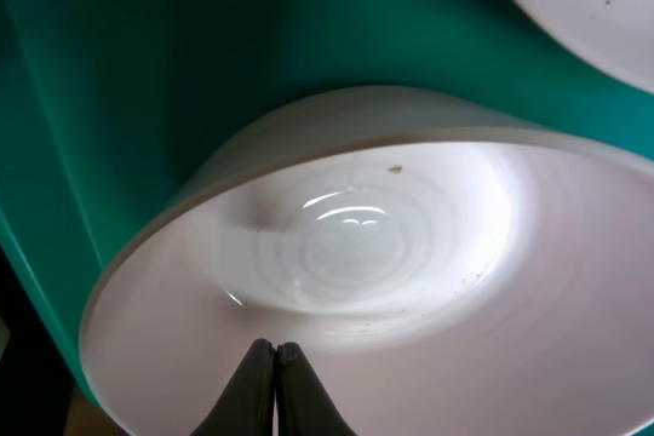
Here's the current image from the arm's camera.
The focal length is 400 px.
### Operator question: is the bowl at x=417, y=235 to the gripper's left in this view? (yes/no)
no

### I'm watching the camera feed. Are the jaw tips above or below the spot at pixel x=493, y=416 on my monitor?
In the 2D image, the jaw tips are above the spot at pixel x=493, y=416.

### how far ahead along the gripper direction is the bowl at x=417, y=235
Looks like 2.9 cm.

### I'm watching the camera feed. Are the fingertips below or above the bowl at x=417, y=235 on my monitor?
The fingertips appear below the bowl at x=417, y=235 in the 2D image.

